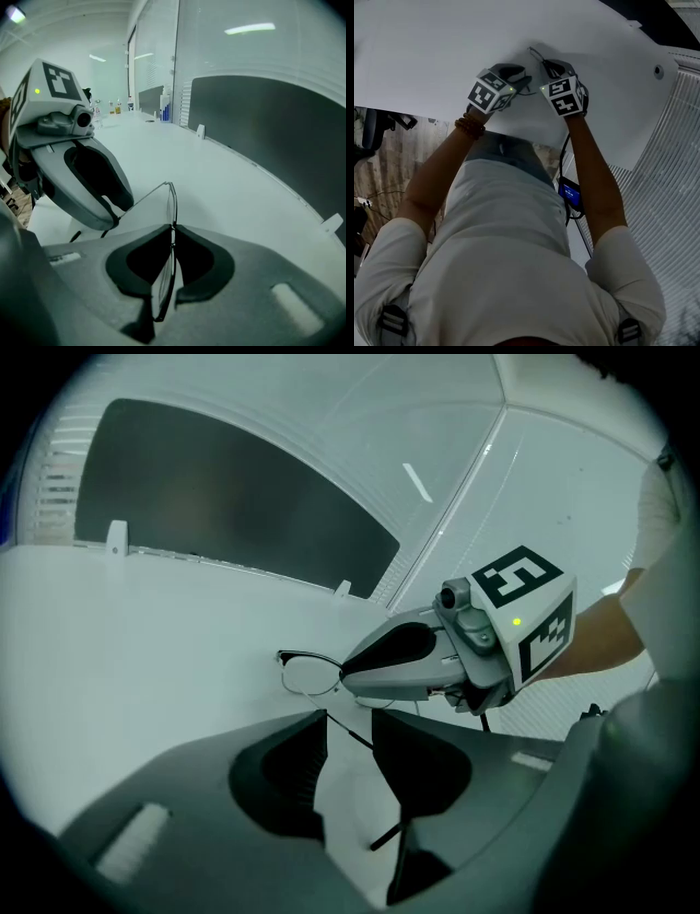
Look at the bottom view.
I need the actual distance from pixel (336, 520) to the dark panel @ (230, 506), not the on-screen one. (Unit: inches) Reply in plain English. In the real scene, pixel (336, 520) and the dark panel @ (230, 506) are separated by 9.4 in, point to point.
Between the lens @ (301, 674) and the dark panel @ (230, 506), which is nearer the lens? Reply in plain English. In the comparison between the dark panel @ (230, 506) and the lens @ (301, 674), the closer to the camera is the lens.
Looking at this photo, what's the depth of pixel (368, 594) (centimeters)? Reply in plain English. In this image, the depth of pixel (368, 594) is roughly 61.5 cm.
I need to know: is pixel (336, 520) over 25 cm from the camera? Yes.
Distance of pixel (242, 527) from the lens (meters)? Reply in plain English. From the lens, pixel (242, 527) is about 0.255 m away.
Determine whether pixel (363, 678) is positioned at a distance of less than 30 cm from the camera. Yes.
